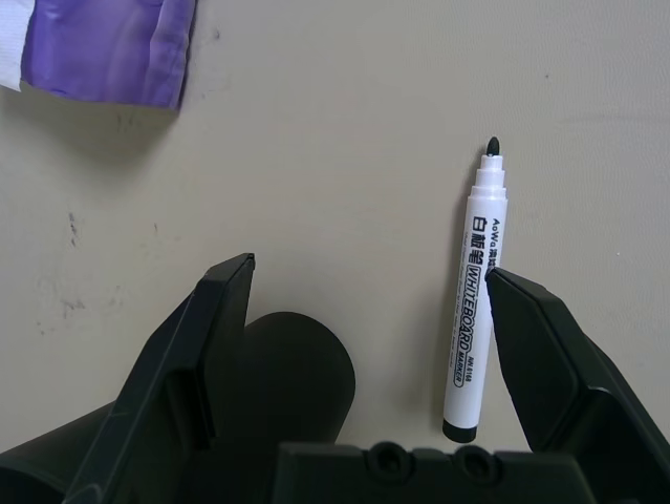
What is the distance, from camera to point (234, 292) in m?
0.11

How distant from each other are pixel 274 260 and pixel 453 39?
0.386 feet

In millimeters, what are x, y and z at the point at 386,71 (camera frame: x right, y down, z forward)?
(20, -70, 159)

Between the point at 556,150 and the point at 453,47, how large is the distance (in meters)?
0.05

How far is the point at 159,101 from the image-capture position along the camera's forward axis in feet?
0.55

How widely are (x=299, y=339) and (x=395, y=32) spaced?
129 mm

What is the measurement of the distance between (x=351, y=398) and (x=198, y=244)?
10.6cm

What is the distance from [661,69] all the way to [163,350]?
167 millimetres

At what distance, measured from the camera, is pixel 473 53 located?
0.15 meters

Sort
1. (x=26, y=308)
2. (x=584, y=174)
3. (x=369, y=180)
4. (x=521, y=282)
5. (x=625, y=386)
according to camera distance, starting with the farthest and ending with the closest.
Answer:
(x=26, y=308) > (x=369, y=180) > (x=584, y=174) > (x=521, y=282) > (x=625, y=386)

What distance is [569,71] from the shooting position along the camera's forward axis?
0.14m

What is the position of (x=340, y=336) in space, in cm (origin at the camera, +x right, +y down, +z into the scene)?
(0.2, 3.9, 19.2)

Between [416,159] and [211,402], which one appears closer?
[211,402]

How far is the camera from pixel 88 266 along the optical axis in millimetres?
236

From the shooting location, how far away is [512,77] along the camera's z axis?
0.15m

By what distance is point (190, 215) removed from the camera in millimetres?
205

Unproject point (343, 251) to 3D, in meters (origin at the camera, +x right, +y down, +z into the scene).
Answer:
(0.004, 0.000, 0.182)

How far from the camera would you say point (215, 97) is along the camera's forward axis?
0.610 ft

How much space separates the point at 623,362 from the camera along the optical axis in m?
0.15

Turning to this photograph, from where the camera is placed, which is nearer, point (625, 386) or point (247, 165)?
point (625, 386)

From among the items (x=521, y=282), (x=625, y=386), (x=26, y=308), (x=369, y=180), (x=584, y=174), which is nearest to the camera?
(x=625, y=386)

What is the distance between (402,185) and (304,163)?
0.04 meters

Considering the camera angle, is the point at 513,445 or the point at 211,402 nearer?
the point at 211,402
